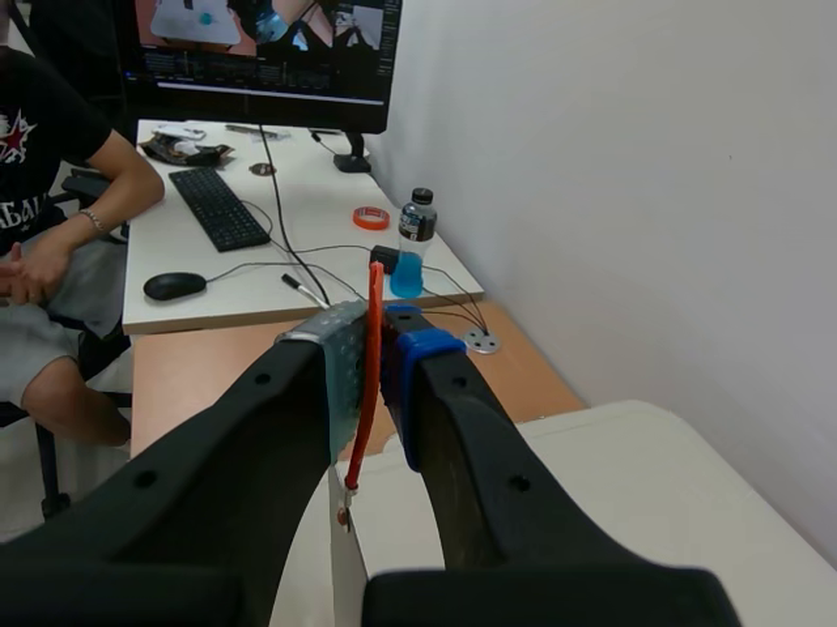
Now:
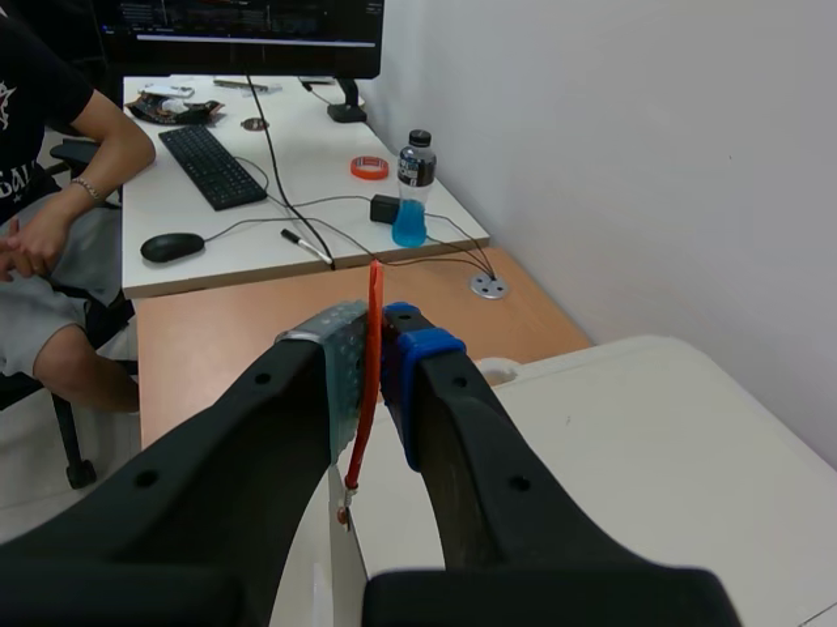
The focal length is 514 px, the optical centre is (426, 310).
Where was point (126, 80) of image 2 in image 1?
[141, 122]
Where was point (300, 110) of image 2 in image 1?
[307, 158]
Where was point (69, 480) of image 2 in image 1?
[44, 512]
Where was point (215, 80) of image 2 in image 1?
[227, 125]
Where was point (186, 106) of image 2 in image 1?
[197, 148]
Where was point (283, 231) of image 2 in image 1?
[283, 276]
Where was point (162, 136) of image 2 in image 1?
[172, 176]
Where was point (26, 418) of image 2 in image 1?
[5, 447]
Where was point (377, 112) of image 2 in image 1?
[381, 167]
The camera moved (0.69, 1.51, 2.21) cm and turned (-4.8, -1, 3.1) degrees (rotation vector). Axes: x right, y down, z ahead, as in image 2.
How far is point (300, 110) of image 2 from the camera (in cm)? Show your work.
Match in image 1: (307, 158)
Lens distortion: small
Without the rotation = (307, 158) rotated by (4.8, 1, -3.1) degrees = (304, 117)
Shift in y = 117 - 110 = 7 px, too small to triangulate
Estimated depth: about 150.2 cm
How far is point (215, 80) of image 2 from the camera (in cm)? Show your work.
Match in image 1: (227, 125)
Lens distortion: small
Without the rotation = (227, 125) rotated by (4.8, 1, -3.1) degrees = (220, 88)
Shift in y = 88 - 80 = 8 px, too small to triangulate
Estimated depth: about 160.9 cm
